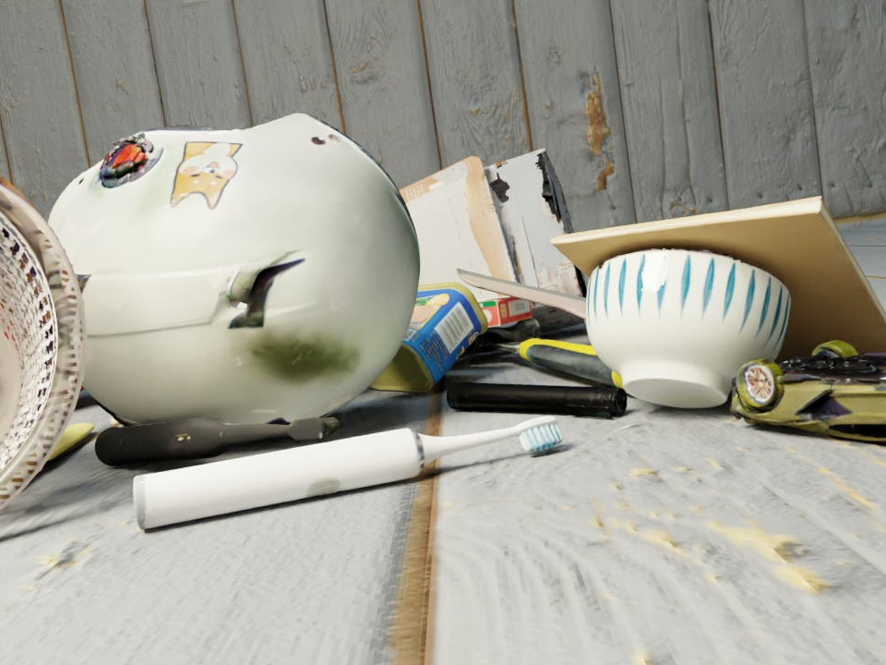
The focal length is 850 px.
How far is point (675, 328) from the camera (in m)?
0.466
